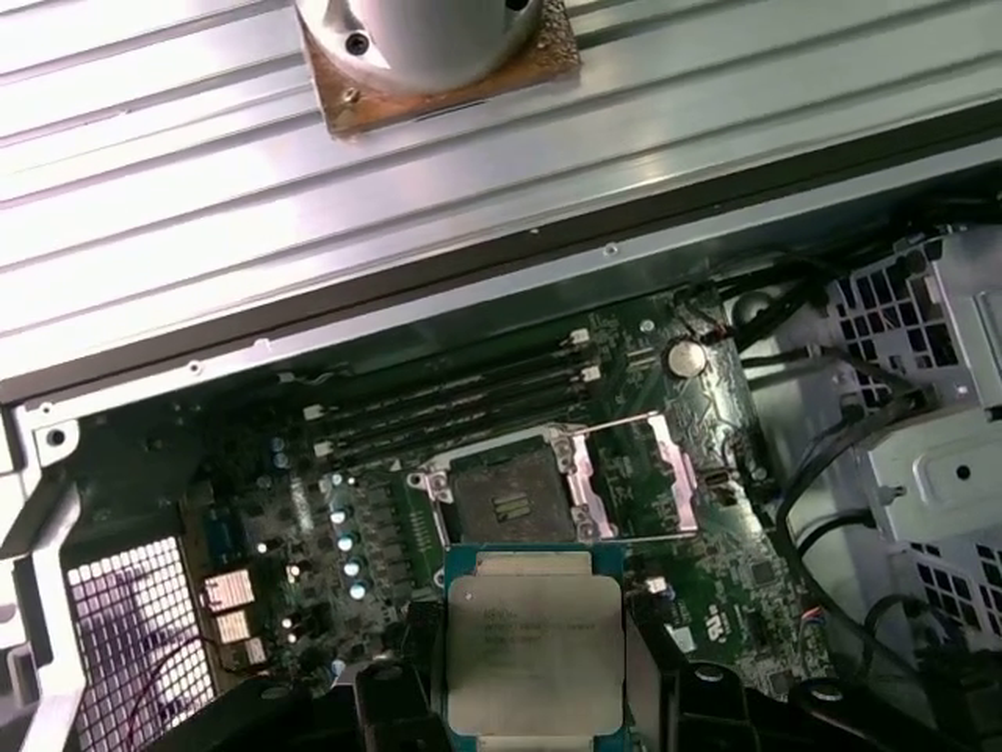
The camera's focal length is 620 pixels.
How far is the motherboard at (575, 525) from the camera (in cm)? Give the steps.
Physical size ≈ 30.1 cm
Edges: (211, 600), (775, 484)
Size in pixels = √((775 − 211)² + (600 − 484)²) = 576 px
Distance from the camera = focal length × physical size / size in pixels = 620 × 30.1 / 576 = 32.4 cm
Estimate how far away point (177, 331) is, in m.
0.196
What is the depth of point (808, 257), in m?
0.328
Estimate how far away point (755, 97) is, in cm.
36.9
